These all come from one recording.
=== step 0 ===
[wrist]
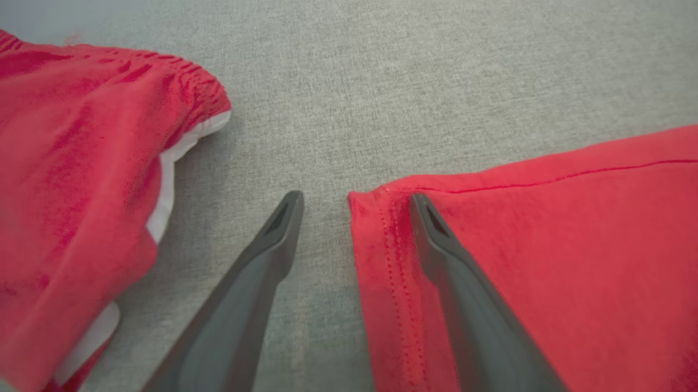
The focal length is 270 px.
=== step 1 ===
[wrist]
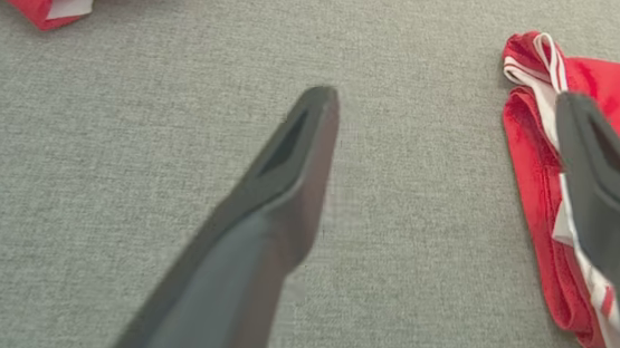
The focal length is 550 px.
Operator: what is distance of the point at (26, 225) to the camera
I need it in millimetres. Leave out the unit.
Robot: 227
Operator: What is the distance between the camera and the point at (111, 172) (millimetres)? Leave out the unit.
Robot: 242
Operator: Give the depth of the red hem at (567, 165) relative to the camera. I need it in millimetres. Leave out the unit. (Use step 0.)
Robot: 109
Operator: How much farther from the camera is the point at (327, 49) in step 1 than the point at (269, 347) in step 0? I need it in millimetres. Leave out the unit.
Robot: 204
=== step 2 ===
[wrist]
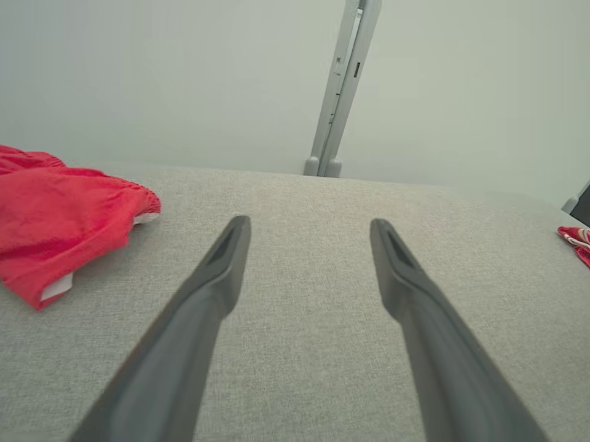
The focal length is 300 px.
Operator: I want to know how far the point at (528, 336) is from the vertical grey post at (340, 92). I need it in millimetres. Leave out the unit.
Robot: 659
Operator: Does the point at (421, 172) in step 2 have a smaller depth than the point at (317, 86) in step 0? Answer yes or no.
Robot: no
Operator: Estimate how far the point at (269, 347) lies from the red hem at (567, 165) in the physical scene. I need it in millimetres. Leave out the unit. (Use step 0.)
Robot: 140
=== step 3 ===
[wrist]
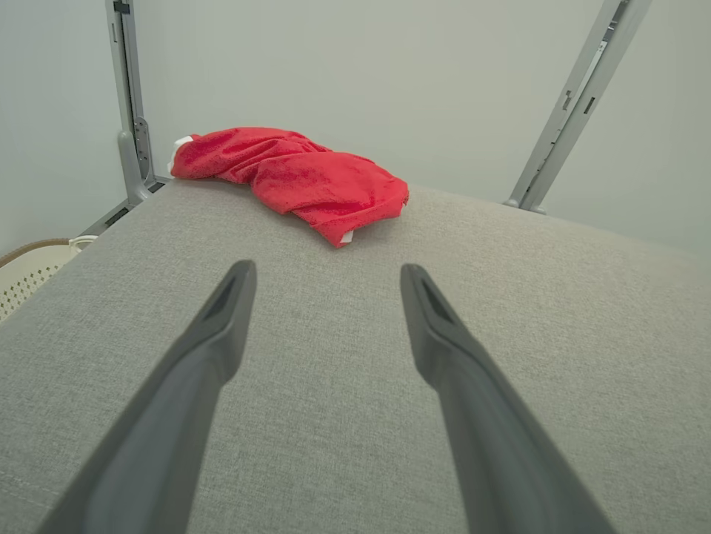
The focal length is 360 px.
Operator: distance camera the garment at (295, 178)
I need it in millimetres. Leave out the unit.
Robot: 375
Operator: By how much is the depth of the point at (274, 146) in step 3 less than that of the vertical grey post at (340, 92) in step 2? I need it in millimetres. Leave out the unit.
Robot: 369
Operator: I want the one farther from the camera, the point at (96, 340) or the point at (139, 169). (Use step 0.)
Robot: point at (96, 340)
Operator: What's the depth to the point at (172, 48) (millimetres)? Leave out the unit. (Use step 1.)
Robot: 288
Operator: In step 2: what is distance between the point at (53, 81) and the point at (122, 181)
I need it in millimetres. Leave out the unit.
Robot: 553
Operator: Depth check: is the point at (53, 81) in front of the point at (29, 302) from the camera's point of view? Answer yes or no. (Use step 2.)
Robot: no
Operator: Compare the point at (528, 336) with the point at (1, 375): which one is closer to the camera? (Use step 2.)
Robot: point at (1, 375)
